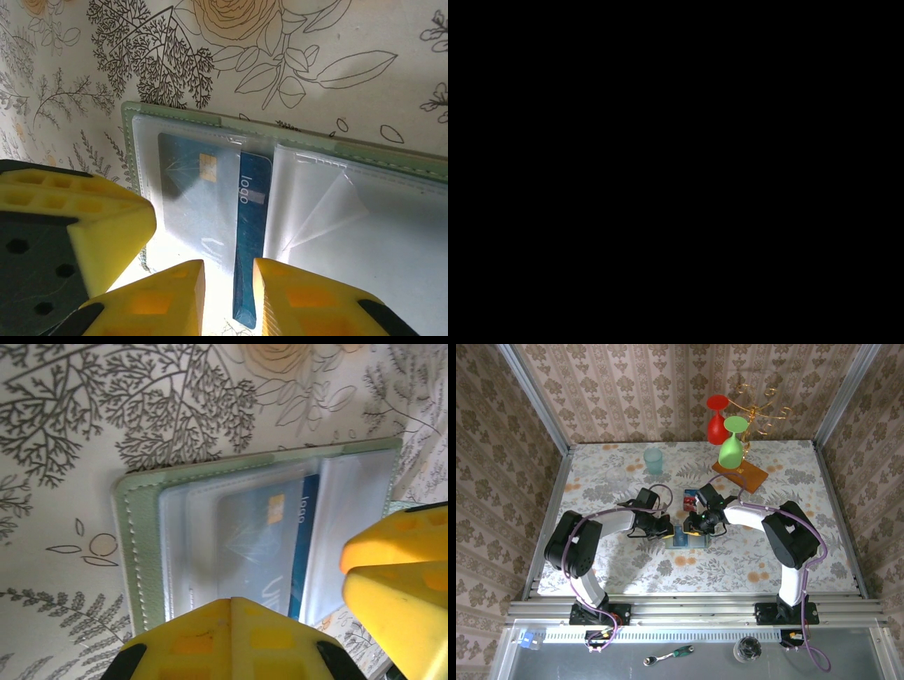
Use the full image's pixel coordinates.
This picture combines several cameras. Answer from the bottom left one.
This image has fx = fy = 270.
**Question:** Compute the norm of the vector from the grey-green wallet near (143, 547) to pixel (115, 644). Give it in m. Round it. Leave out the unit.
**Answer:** 0.04

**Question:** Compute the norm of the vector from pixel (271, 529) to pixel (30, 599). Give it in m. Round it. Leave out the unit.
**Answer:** 0.08

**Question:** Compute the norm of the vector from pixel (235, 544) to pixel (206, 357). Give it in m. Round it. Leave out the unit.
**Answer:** 0.06

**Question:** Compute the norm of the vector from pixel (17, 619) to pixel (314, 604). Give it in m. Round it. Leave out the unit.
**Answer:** 0.13

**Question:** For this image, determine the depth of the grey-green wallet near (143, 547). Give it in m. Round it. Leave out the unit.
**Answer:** 0.08

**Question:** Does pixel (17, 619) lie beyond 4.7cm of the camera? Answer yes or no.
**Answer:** Yes.

